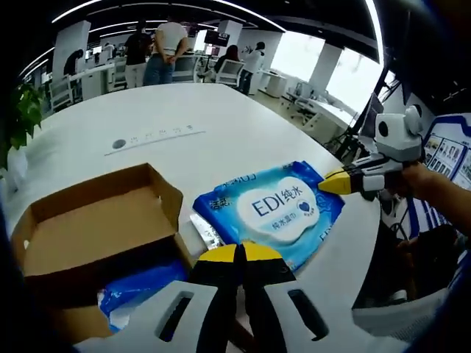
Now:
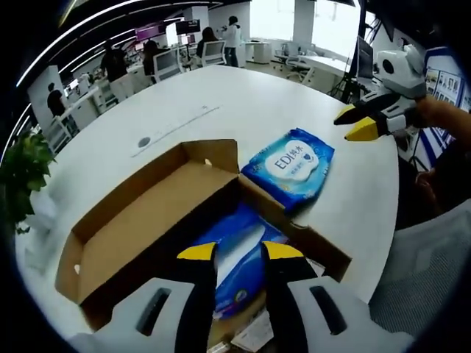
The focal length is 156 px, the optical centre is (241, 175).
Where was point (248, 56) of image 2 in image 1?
[261, 85]
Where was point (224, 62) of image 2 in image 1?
[236, 85]
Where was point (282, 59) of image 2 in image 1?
[293, 98]
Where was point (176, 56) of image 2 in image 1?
[195, 63]
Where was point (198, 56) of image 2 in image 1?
[215, 70]
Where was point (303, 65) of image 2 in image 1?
[310, 108]
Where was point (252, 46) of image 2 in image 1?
[268, 77]
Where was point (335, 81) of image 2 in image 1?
[337, 133]
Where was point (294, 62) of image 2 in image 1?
[302, 103]
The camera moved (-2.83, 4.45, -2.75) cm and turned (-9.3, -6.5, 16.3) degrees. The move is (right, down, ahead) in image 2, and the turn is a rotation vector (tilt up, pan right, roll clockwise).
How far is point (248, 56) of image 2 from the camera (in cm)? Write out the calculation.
Same point in image 1: (261, 85)
Lens distortion: too large to triangulate
Estimated depth ≈ 364.4 cm
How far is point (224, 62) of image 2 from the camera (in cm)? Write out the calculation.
Same point in image 1: (236, 85)
Lens distortion: too large to triangulate
Estimated depth ≈ 247.2 cm
